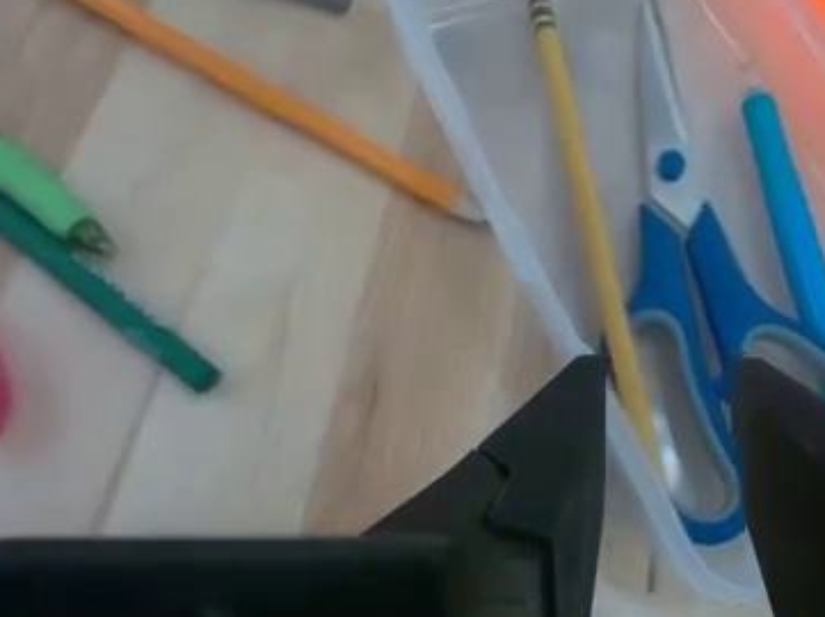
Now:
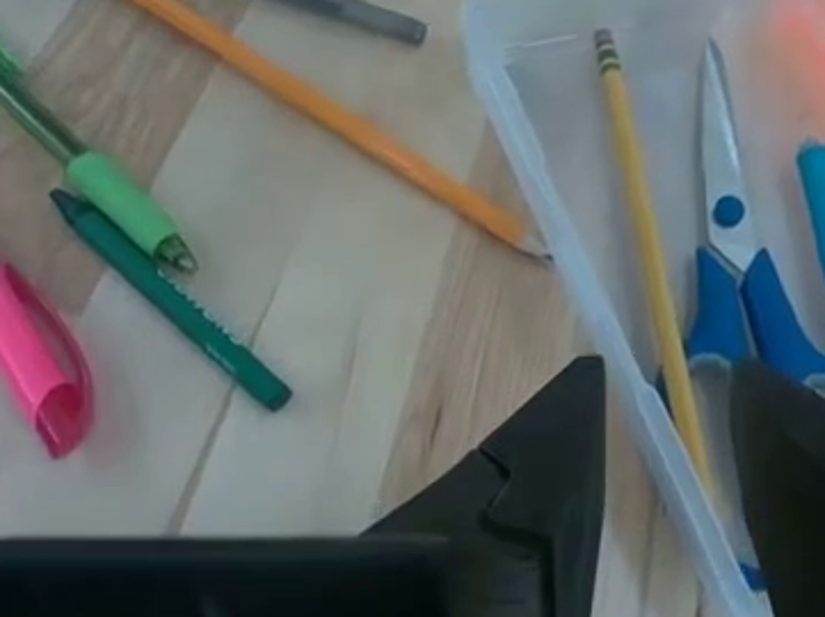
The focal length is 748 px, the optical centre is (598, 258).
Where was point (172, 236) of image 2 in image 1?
[85, 220]
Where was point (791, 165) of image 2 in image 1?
[736, 116]
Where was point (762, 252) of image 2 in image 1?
[705, 205]
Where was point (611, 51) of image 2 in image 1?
[545, 8]
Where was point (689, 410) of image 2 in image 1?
[631, 368]
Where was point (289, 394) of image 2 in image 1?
[217, 374]
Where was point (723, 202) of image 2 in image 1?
[664, 157]
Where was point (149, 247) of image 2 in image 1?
[62, 232]
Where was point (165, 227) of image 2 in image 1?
[77, 211]
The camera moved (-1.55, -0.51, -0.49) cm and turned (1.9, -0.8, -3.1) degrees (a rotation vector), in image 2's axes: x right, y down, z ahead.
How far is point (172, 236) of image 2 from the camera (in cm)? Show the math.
Same point in image 1: (85, 220)
Lens distortion: small
Without the rotation = (85, 220) rotated by (-1.9, 0.8, 3.1) degrees = (103, 218)
Parallax in x = 103 - 172 = -69 px
Pixels from centre = 103 - 598 = -495 px
Depth = (focal length × move right - pixels from centre × move ahead) / parallax = (748 × (-1.55) - (-495) × (-0.49)) / (-69) = (-1159.4 - 242.55) / (-69) = -1401.95 / (-69) = 20.3 cm
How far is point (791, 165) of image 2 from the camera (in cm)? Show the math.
Same point in image 1: (736, 116)
Lens distortion: small
Without the rotation = (736, 116) rotated by (-1.9, 0.8, 3.1) degrees = (753, 149)
Parallax in x = 753 - 791 = -38 px
Pixels from centre = 753 - 598 = 155 px
Depth = (focal length × move right - pixels from centre × move ahead) / parallax = (748 × (-1.55) - 155 × (-0.49)) / (-38) = (-1159.4 - (-75.95)) / (-38) = -1083.45 / (-38) = 28.5 cm
